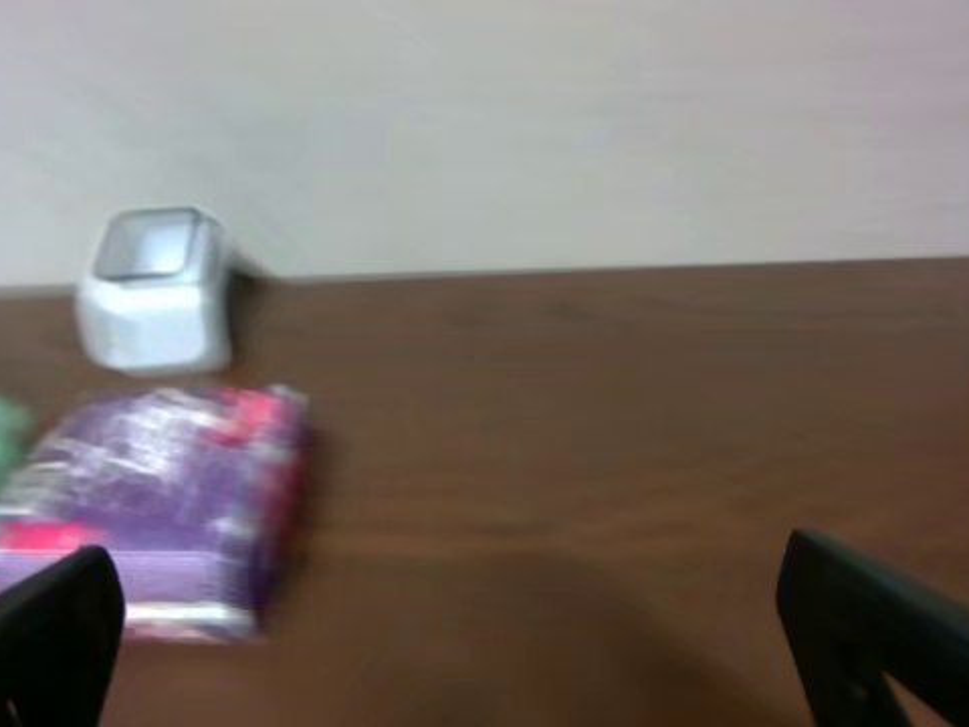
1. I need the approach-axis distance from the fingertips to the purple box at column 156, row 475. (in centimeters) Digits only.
16.8
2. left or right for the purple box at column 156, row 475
left
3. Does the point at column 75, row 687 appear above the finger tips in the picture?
no
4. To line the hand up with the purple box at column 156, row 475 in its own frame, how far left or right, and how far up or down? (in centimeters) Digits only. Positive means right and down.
-12.4, 9.4
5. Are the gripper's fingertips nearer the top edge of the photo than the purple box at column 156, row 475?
no
